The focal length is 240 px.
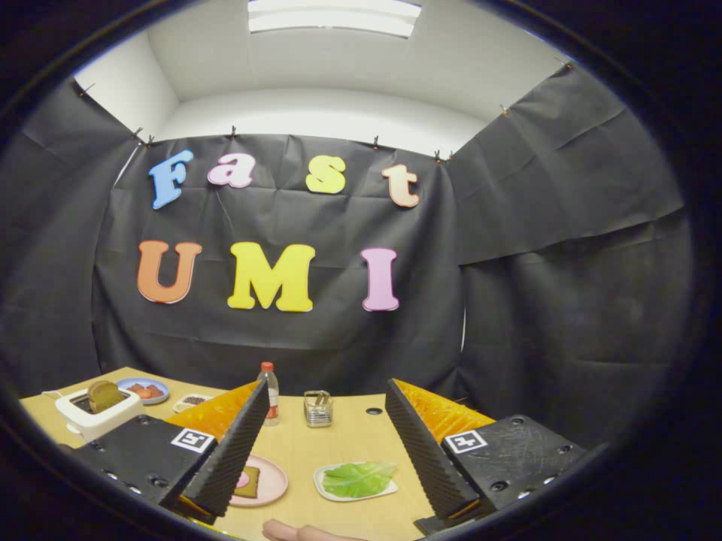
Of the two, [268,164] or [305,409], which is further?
[268,164]

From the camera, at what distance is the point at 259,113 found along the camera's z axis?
3.990 feet

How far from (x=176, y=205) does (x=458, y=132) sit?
7.112 ft

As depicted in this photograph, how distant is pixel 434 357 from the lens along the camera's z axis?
3.240ft

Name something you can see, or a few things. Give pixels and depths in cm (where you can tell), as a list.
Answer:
- clear bottle (272, 391)
- white toaster (101, 419)
- small metal holder (317, 408): 53.9 cm
- small dish (192, 402)
- pink plate (271, 485)
- leafy greens (359, 479)

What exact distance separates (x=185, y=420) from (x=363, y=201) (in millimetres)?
1105

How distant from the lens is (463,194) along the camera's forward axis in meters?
1.098

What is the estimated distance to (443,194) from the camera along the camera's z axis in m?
1.168

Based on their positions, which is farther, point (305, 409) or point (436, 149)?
point (436, 149)

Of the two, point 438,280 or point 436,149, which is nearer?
point 438,280

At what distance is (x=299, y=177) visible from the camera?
3.348 ft

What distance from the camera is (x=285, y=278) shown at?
94.1 centimetres

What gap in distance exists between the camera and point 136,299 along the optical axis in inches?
26.93

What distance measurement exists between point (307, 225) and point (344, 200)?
0.219m

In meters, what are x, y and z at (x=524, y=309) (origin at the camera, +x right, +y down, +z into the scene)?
(0.599, 0.154, 0.719)

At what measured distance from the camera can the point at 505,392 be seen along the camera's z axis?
680 mm

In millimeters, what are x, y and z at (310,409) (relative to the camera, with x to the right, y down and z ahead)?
(-127, 430, 537)

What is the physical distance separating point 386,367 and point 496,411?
0.552 meters
